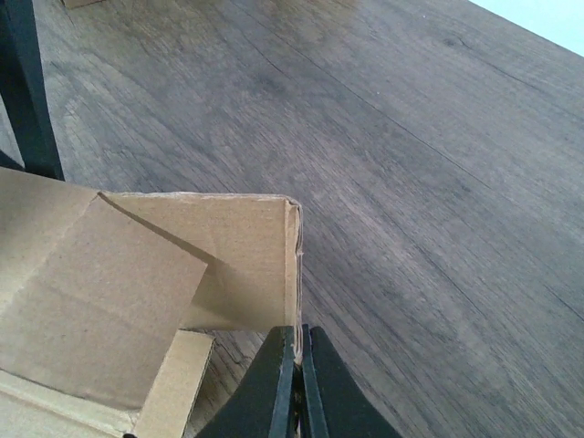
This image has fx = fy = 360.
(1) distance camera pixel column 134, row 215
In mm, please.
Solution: 104 mm
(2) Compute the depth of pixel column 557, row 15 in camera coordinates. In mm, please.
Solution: 378 mm
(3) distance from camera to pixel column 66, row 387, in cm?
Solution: 8.0 cm
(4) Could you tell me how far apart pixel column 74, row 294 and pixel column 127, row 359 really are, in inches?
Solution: 0.8 in
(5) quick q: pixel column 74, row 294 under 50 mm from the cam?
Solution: nope
